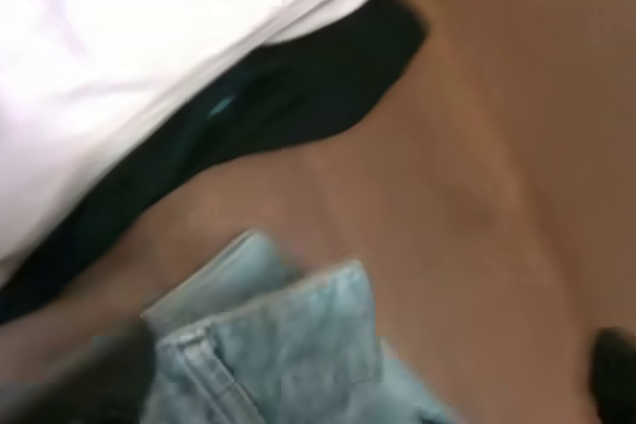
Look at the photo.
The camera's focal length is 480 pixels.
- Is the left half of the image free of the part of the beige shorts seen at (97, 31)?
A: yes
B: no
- B
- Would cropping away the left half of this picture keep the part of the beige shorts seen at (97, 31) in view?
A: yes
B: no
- B
